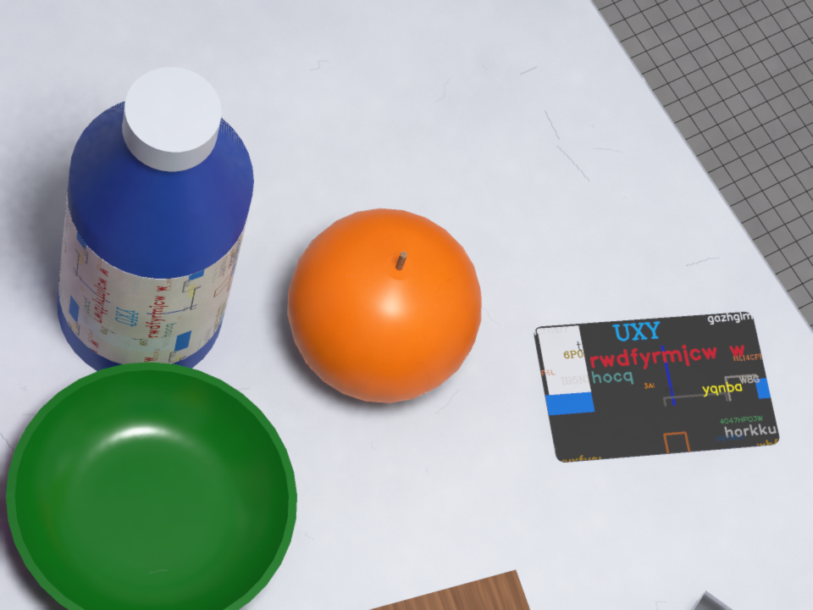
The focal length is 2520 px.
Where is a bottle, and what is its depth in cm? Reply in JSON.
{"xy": [153, 225], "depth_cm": 80.3}
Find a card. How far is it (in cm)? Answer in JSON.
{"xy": [655, 386], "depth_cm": 93.6}
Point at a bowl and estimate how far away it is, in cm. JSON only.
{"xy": [151, 492], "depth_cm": 88.3}
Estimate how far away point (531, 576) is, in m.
0.898
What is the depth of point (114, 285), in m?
0.835
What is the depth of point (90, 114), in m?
0.945
